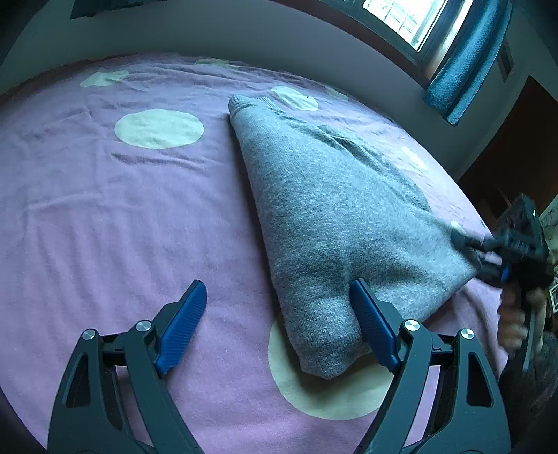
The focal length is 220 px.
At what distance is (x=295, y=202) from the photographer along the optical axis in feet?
0.437

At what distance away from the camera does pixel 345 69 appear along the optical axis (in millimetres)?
603

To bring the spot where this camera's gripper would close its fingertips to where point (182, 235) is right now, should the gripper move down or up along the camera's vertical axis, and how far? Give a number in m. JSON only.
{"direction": "up", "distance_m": 0.029}

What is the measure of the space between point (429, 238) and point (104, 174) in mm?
296

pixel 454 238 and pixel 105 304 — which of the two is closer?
pixel 105 304

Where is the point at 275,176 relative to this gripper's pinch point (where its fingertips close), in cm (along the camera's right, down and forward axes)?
(-0.1, -7.1, 2.0)

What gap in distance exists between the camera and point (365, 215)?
0.139 metres

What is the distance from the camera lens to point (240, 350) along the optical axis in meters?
0.102

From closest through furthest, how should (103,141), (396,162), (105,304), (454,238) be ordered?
1. (105,304)
2. (103,141)
3. (454,238)
4. (396,162)

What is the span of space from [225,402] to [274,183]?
0.139 metres

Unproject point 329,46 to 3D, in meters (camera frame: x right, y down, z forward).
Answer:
(0.172, -0.608, 0.516)

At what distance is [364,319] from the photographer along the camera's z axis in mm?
90

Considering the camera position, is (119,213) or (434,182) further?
(434,182)

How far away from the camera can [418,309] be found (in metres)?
0.112

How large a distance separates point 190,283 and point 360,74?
88.5 cm

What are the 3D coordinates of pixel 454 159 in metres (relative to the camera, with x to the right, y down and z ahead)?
(1.575, -0.608, 1.355)

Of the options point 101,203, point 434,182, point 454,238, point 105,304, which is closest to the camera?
point 105,304

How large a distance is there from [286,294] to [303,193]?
64 millimetres

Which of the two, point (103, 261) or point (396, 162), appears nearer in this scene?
point (103, 261)

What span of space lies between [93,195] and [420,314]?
0.248 m

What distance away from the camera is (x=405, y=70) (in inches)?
25.07

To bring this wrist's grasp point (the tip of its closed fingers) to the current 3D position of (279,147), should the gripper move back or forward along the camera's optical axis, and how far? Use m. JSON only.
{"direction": "forward", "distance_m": 0.037}

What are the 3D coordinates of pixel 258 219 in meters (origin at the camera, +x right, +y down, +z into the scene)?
(-0.015, -0.006, 0.166)

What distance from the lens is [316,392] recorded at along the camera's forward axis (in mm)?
94

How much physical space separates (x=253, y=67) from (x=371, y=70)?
51.2 centimetres

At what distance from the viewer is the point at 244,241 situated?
148 millimetres

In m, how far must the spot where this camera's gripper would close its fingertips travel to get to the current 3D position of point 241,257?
0.029
